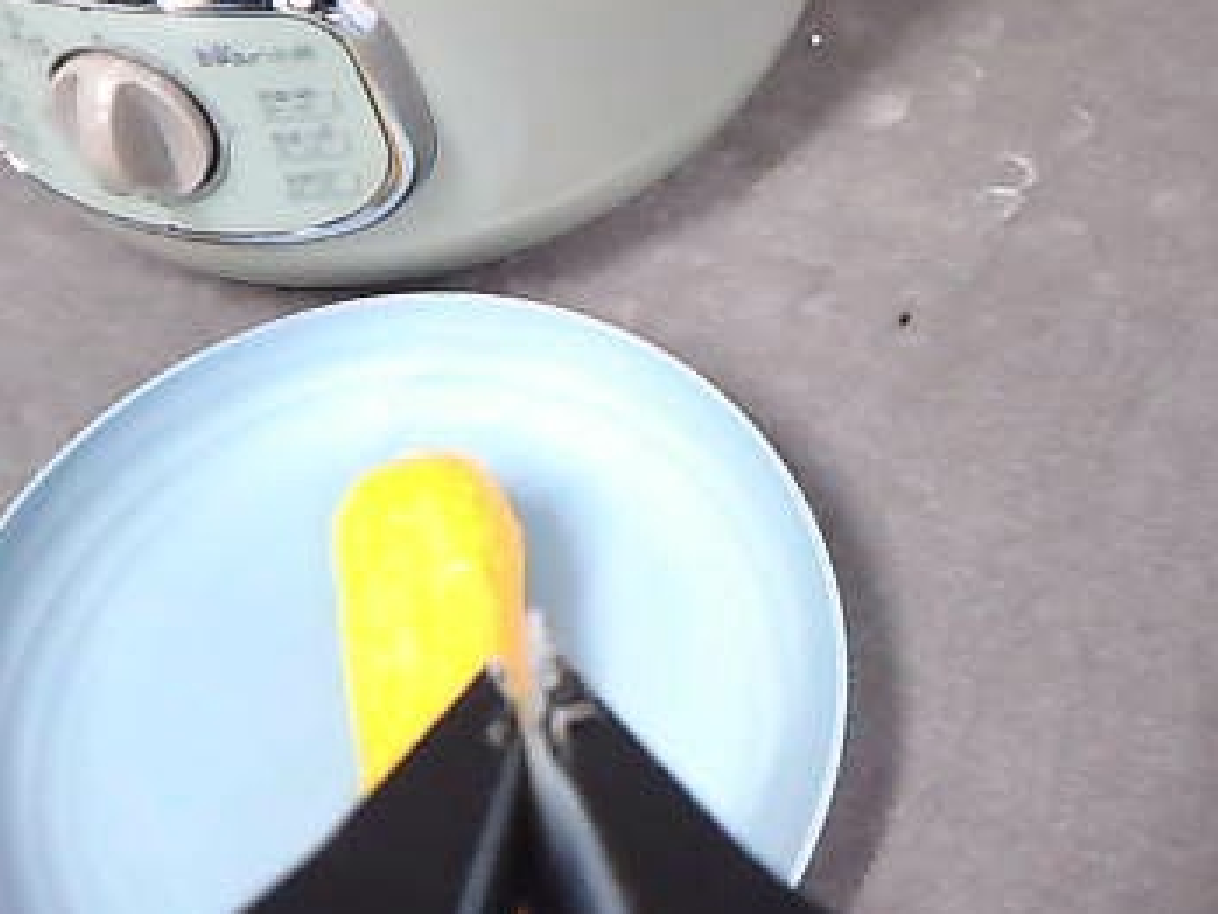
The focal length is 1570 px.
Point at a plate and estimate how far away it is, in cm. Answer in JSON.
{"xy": [134, 649], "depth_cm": 36.9}
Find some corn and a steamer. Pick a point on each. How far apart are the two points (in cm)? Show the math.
Corn: pixel (421, 576), depth ≈ 32.5 cm
Steamer: pixel (432, 15), depth ≈ 33.6 cm
Difference across the image ≈ 11.8 cm
Depth difference = 33.6 - 32.5 = 1.1 cm
Distance = √(difference across the image² + depth difference²) = √(11.8² + 1.1²) = 11.9 cm
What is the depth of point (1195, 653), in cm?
33.1
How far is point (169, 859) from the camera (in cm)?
33.8
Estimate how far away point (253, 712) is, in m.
0.355
